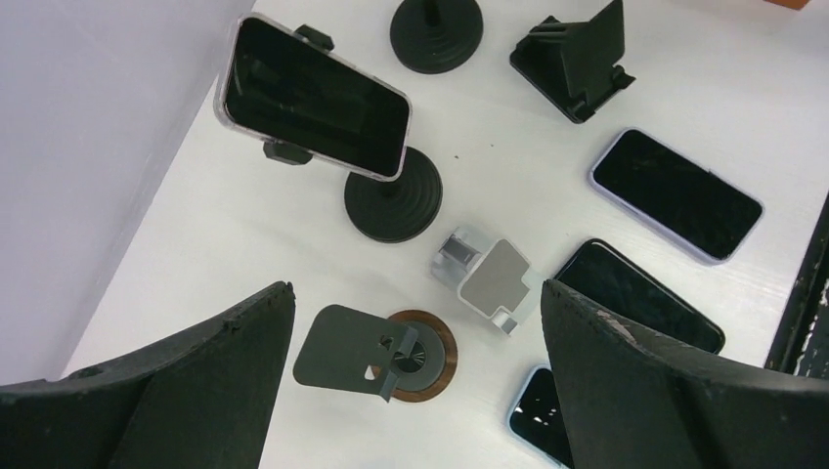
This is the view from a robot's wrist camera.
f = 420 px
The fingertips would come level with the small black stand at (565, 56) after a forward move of 27.9 cm.
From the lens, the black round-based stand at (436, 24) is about 49.1 cm away.
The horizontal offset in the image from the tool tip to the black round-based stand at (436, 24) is 2.3 cm right.
